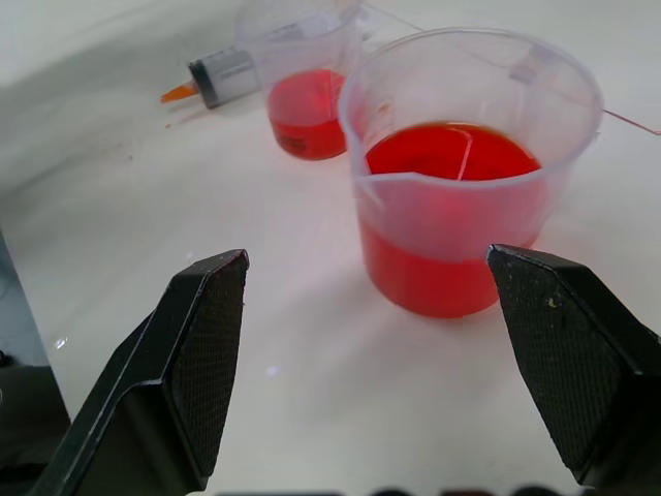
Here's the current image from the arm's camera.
- What is the depth value of the spot at pixel 538,89?
- 17.5 centimetres.
- How far into the scene is the spot at pixel 273,79, counting from the camera?
- 24.8 centimetres.
- By how much does the camera's distance to the spot at pixel 289,133 exceed its distance to the spot at pixel 404,116?
- 7.2 centimetres.
- Checking: how far is the syringe at pixel 212,79 from my camera right now?
- 31.5 centimetres.
- Distance of the spot at pixel 142,169 from the lens?
- 30.4 centimetres.
